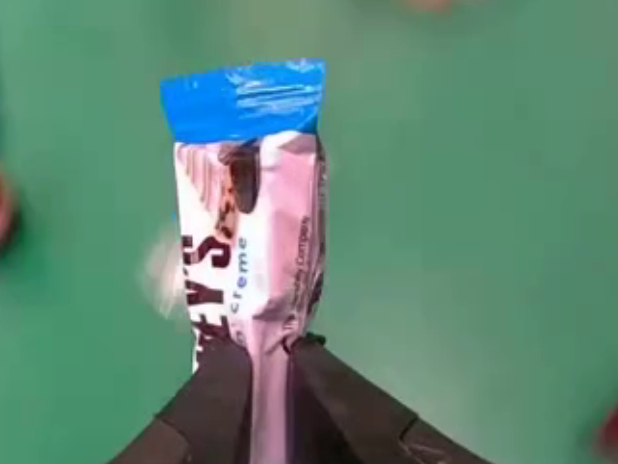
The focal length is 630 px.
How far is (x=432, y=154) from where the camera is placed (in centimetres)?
25.8

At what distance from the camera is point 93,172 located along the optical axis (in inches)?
10.18

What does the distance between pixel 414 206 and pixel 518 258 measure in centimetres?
4.1

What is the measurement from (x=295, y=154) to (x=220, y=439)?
0.163ft

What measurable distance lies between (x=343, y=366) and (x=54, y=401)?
15.8 centimetres

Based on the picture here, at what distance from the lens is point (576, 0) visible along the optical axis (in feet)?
0.968

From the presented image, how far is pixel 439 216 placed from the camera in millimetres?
244

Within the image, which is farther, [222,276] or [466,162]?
[466,162]

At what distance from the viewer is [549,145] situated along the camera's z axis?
0.848ft

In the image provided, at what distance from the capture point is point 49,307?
9.01 inches

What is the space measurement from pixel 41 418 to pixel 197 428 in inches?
6.56

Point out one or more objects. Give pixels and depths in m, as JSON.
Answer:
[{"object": "white-and-blue packet", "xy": [245, 210], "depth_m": 0.102}]

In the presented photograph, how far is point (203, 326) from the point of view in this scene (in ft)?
0.350

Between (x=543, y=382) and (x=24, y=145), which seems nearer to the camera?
(x=543, y=382)

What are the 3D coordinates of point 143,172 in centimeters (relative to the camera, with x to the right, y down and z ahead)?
(-7.0, -2.5, 25.8)

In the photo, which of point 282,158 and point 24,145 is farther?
point 24,145

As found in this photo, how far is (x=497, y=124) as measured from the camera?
0.867 feet

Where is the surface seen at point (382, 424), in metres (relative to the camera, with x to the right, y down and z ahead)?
(0.008, 0.023, 0.074)
